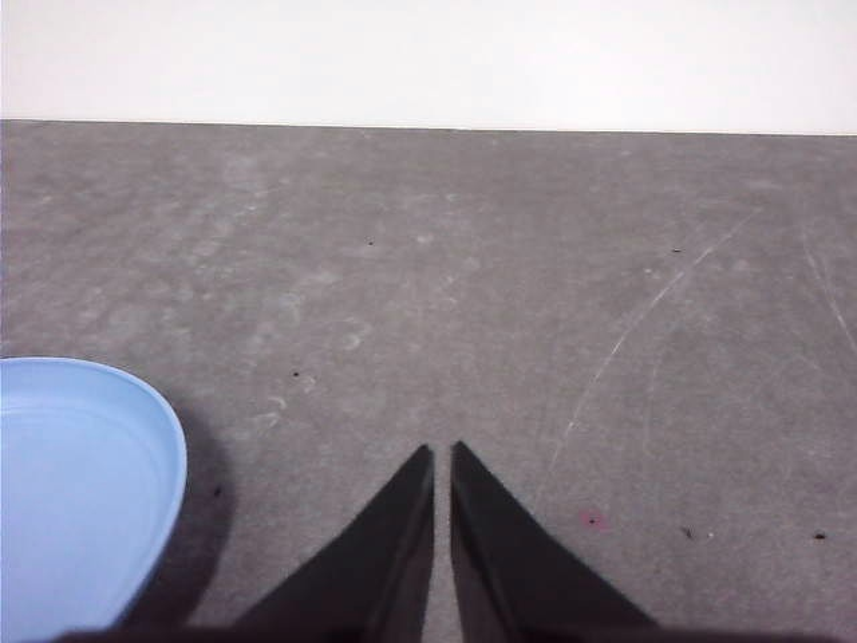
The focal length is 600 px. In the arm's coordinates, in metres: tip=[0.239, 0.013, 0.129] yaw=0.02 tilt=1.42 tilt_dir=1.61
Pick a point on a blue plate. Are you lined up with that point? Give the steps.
Blue plate: pixel (74, 497)
Going straight down, the gripper lands: below the image
Gap right in the image: about -0.163 m
Gap up in the image: about 0.094 m
Image right, in the arm's axes = (cos(yaw), sin(yaw)) = (cos(0.02), sin(0.02)) = (1.000, 0.020)
Image up, in the arm's axes = (-sin(yaw), cos(yaw)) = (-0.020, 1.000)
Move = gap right * image right + gap up * image up = -0.163 * (1.000, 0.020) + 0.094 * (-0.020, 1.000) = (-0.165, 0.091) m
New position = tip + move = (0.239, 0.013) + (-0.165, 0.091) = (0.074, 0.104) m
Length of the move = sqrt((-0.165)^2 + 0.091^2) = 0.188 m
Lined up (within 0.02 m)? 0.188 >= 0.02, so no
